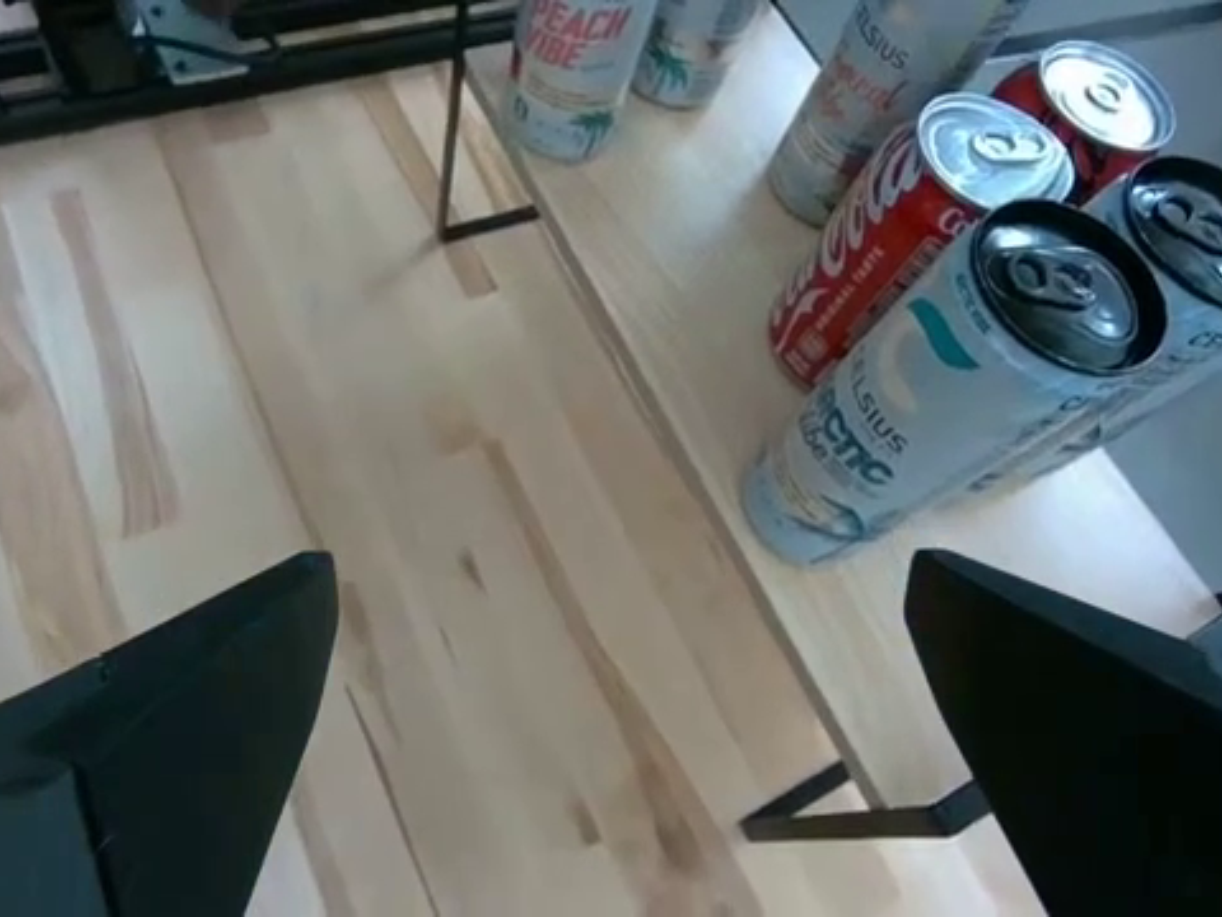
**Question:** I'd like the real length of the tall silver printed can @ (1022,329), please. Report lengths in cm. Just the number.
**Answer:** 15.5

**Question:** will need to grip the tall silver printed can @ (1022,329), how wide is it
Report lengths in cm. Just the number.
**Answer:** 5.1

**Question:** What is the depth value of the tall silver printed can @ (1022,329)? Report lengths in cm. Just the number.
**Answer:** 20.2

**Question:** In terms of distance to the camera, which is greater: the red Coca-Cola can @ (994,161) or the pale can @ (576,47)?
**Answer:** pale can

